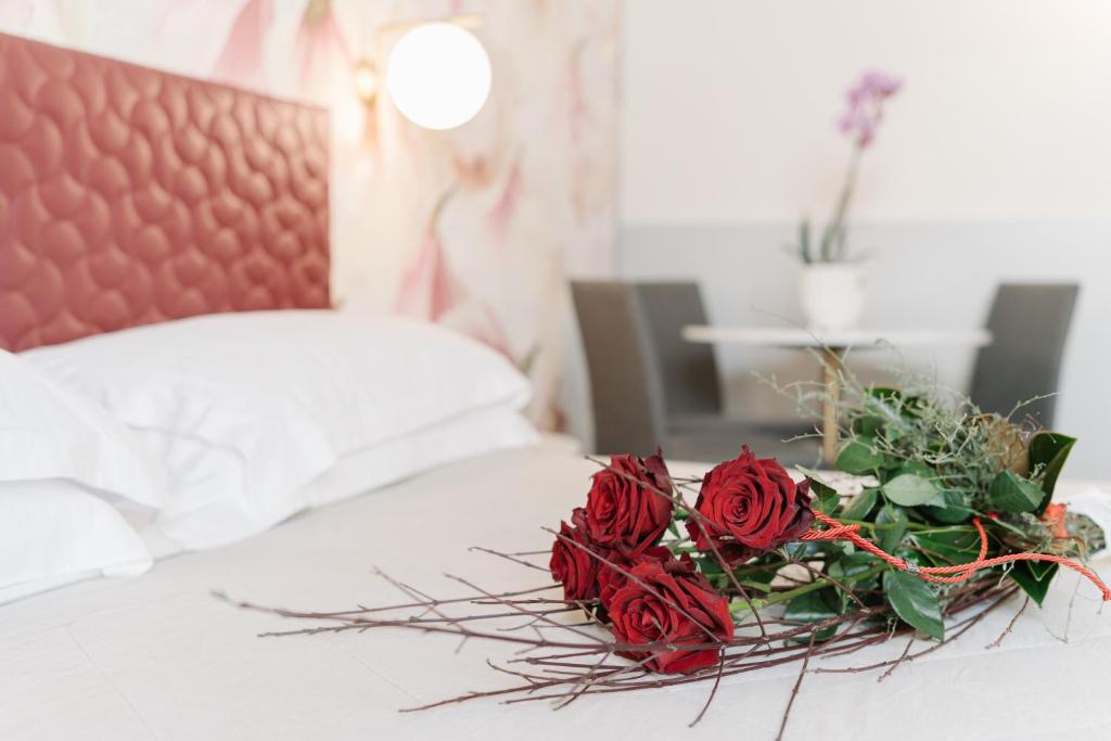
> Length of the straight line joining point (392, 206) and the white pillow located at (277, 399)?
approximately 0.85 metres
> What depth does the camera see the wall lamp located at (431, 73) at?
approximately 2.67 metres
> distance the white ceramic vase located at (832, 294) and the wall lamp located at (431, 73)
approximately 1.03 metres
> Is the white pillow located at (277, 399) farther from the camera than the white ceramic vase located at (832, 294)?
no
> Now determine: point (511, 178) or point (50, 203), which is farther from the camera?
point (511, 178)
